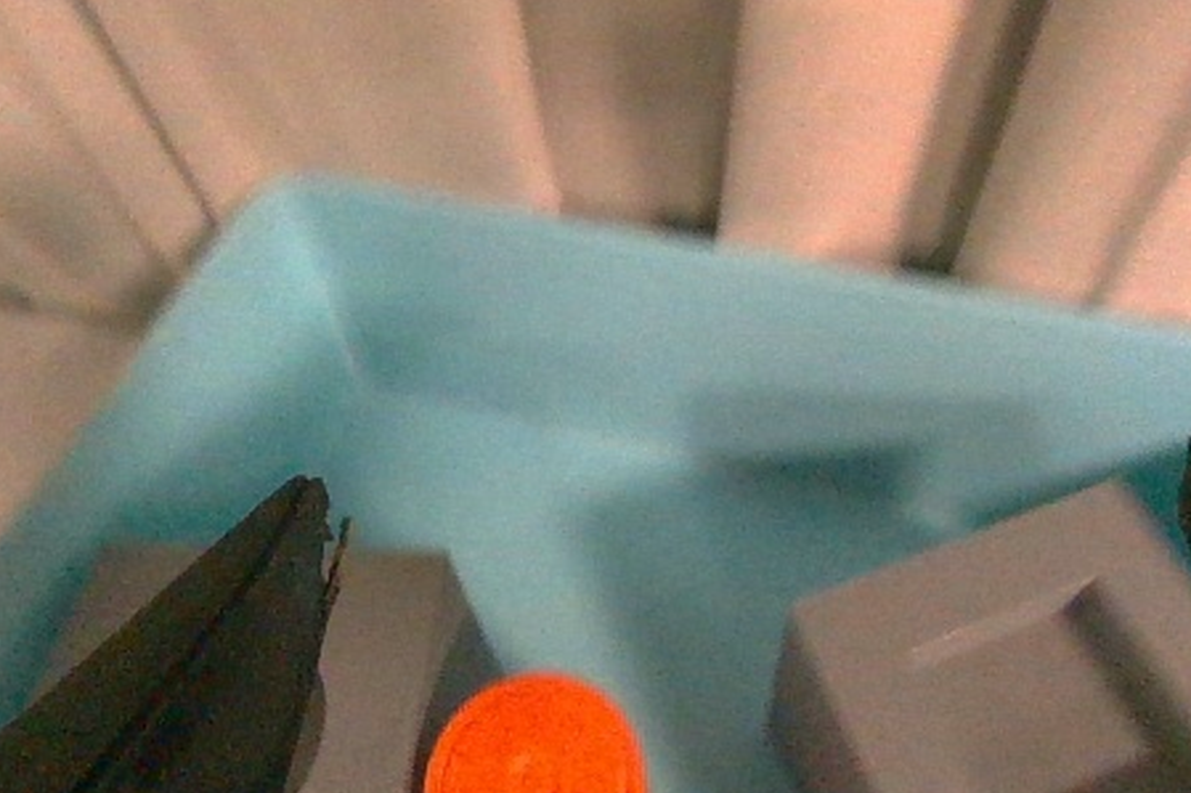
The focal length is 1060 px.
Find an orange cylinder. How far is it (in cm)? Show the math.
Pixel: (534, 778)
Edge pixels: (428, 773), (645, 773)
Span in the image = 645 - 428 = 217 px
Actual span: about 4.5 cm
Distance from the camera = focal length * actual span / span in the image = 1060 * 4.5 / 217 = 22.0 cm
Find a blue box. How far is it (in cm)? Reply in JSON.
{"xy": [659, 436], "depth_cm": 35.0}
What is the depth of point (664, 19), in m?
0.26
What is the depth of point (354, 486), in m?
0.36
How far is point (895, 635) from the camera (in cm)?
23.2
